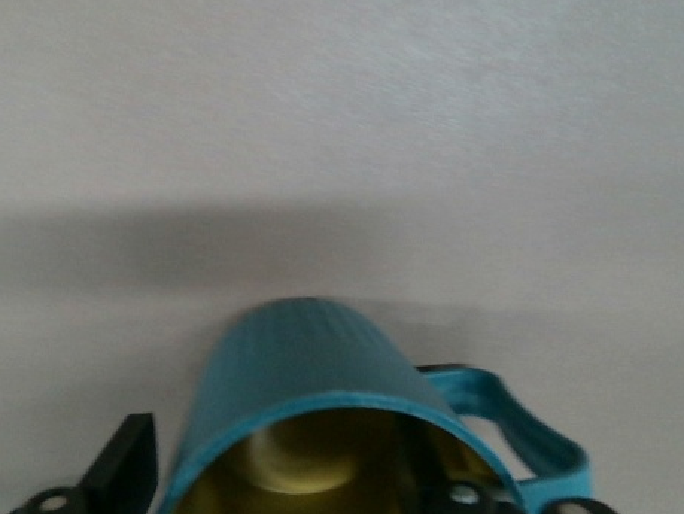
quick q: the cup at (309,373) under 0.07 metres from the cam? No
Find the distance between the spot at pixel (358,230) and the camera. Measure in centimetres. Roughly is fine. About 20 centimetres
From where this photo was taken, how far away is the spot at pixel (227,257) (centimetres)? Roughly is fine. About 20 centimetres
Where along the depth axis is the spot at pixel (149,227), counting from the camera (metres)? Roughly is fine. About 0.20 metres
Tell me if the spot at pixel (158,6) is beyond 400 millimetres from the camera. No
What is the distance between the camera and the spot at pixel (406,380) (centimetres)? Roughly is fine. About 15 centimetres
